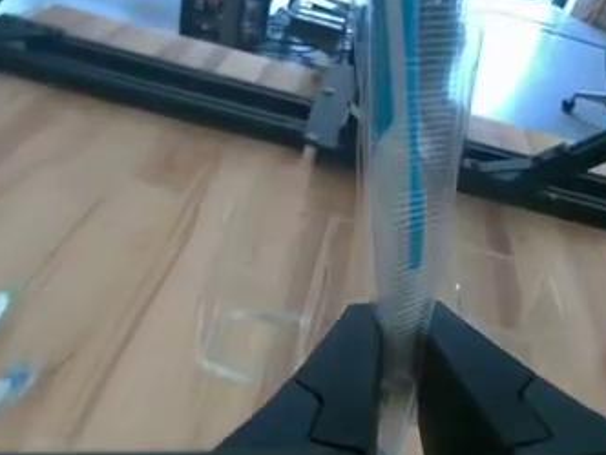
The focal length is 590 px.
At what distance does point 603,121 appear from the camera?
290.9cm

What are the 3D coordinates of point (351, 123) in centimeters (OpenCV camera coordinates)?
(4.5, -9.6, 54.1)

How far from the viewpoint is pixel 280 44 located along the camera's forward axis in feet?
8.27

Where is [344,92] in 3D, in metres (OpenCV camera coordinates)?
(0.042, -0.136, 0.592)

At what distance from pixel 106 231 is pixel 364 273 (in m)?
0.18

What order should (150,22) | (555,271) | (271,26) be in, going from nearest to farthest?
(555,271), (271,26), (150,22)

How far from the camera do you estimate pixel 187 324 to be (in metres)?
0.35

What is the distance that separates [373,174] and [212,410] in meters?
0.24

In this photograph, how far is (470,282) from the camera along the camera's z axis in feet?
1.41

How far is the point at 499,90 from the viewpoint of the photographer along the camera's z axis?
2.99 metres

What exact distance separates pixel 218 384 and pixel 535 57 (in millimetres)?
3729

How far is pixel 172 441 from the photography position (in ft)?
0.96

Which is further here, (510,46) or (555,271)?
(510,46)

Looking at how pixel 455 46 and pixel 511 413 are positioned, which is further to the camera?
pixel 455 46

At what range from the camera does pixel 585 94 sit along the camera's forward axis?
311.9cm

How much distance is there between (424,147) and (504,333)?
1.104ft

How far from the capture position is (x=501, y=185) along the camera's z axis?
522 mm

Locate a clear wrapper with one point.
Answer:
(395, 139)
